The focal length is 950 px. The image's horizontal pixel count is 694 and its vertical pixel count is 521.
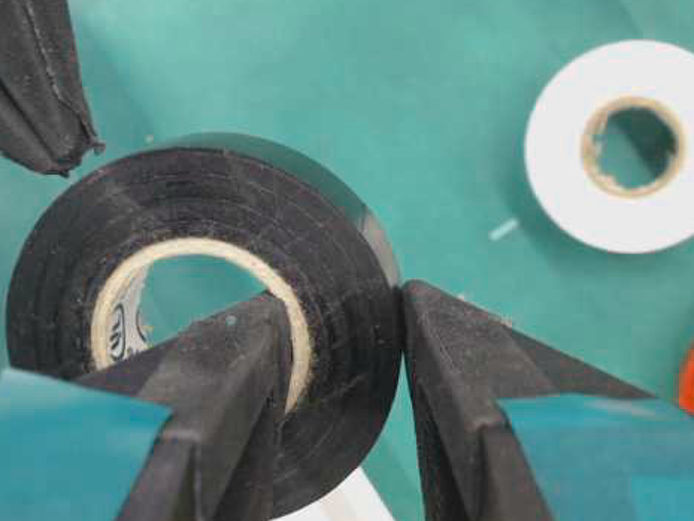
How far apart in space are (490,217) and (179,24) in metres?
0.163

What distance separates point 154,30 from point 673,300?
25.1 cm

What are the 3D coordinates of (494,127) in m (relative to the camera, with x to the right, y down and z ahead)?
(0.060, -0.054, 0.388)

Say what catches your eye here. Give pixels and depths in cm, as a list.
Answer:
- tape (203, 293): 43.3 cm

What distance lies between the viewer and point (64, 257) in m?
0.155

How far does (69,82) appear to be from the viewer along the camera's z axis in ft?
0.509

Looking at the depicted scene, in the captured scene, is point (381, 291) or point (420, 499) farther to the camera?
point (420, 499)

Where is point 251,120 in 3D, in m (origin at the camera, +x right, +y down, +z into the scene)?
(-0.042, -0.061, 0.416)

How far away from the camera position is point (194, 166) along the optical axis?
151 mm

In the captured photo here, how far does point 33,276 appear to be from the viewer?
6.16 inches

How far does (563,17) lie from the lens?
0.377 m

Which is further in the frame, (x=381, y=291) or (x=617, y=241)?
(x=617, y=241)

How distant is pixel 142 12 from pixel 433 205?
0.524 ft

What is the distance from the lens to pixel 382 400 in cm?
15.7

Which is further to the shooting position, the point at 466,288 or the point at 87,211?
the point at 466,288

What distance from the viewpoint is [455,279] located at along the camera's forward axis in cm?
39.6

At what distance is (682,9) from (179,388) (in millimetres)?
322

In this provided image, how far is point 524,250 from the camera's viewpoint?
38.8cm
